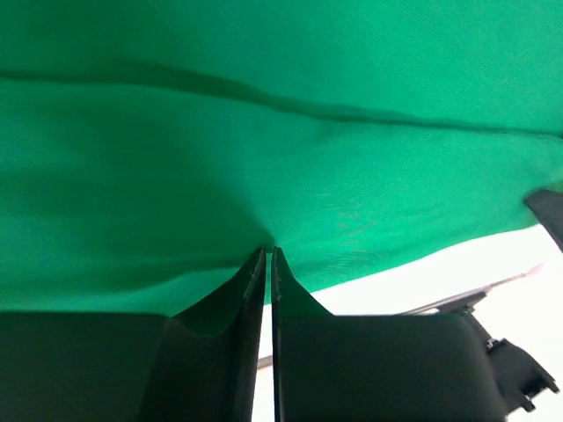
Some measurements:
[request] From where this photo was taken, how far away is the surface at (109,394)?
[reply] approximately 0.030 meters
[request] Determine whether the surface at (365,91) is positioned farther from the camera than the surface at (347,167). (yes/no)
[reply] no
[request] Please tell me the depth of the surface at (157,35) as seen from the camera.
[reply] approximately 0.077 meters
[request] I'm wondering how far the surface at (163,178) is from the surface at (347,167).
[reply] approximately 0.072 meters
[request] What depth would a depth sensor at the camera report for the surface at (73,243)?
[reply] approximately 0.106 meters
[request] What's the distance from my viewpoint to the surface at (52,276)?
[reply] approximately 0.112 meters
